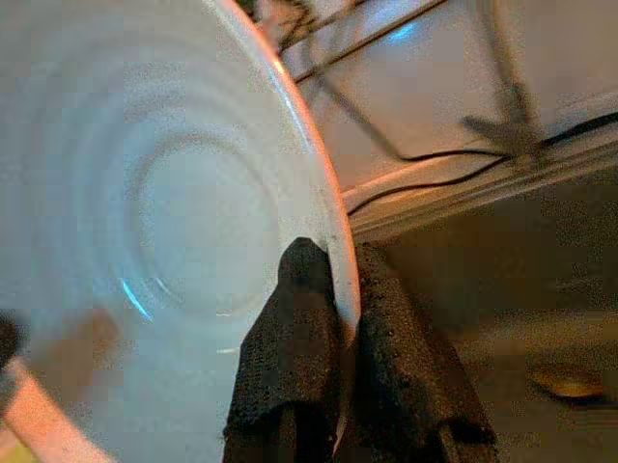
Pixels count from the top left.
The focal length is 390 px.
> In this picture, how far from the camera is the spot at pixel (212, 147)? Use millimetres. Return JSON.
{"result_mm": 124}
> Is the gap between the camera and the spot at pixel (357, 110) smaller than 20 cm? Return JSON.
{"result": false}
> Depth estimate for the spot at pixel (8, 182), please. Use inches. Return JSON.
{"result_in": 5.6}
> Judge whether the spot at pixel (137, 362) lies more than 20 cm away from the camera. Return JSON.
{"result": false}
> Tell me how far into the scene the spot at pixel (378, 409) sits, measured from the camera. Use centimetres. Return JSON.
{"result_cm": 6.2}
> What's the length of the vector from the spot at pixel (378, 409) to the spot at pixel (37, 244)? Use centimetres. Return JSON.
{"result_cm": 14.9}
